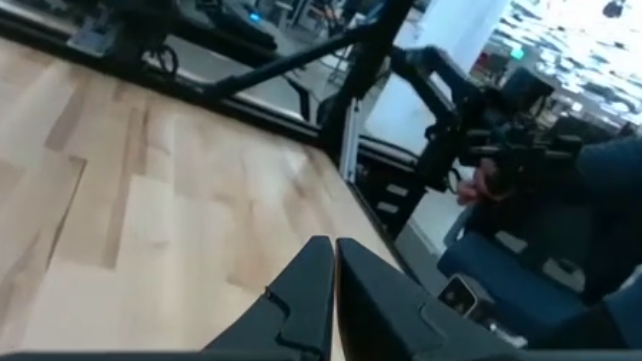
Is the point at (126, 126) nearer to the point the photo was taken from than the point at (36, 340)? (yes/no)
No.
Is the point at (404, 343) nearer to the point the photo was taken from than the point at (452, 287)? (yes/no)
Yes.
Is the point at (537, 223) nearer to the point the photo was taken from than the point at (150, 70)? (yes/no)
No.
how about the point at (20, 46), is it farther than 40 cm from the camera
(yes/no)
Yes.
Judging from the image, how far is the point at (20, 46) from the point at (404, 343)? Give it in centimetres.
73.3 cm.
